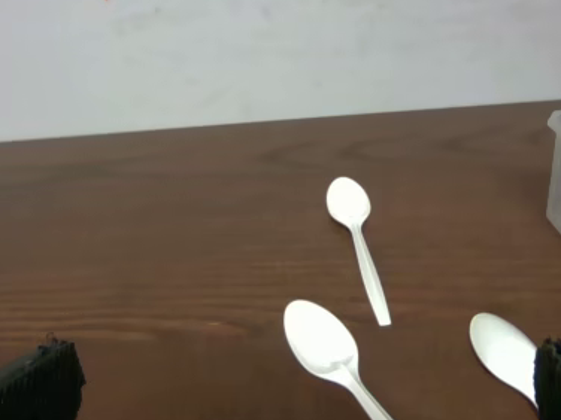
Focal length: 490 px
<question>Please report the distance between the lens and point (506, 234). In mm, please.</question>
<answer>382 mm</answer>
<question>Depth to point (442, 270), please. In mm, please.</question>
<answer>357 mm</answer>
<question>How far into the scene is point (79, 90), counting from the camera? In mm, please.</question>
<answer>587 mm</answer>
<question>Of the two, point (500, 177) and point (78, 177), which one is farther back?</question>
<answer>point (78, 177)</answer>
